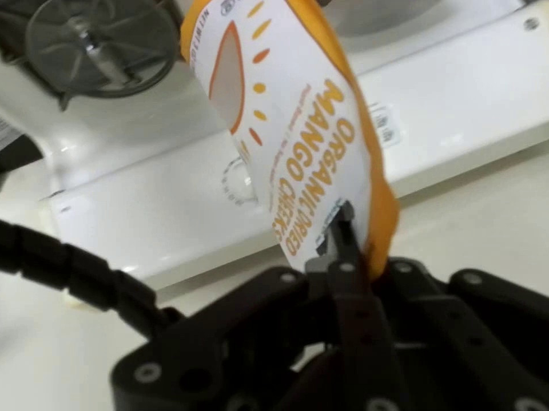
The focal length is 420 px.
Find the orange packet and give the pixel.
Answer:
(300, 131)

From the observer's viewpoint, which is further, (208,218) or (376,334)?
(208,218)

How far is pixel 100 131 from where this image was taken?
0.676 meters

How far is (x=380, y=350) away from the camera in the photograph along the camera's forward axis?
0.277 feet

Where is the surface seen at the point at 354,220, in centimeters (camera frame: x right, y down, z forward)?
(2.9, 0.6, 15.3)

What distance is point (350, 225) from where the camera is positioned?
156 millimetres

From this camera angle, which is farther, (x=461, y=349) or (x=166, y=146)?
(x=166, y=146)

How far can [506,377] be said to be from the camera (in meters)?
0.075

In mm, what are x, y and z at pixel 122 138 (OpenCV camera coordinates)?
(-243, -107, 671)

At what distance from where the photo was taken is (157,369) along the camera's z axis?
0.282 ft

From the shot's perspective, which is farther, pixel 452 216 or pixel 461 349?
pixel 452 216

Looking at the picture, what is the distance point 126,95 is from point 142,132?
7.2 cm

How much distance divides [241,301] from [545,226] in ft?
1.886

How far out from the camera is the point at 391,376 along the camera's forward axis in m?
0.075

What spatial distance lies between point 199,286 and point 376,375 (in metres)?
0.592

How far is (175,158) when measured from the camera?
0.644m

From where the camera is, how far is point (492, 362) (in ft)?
0.262

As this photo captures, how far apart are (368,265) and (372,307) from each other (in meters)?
0.037
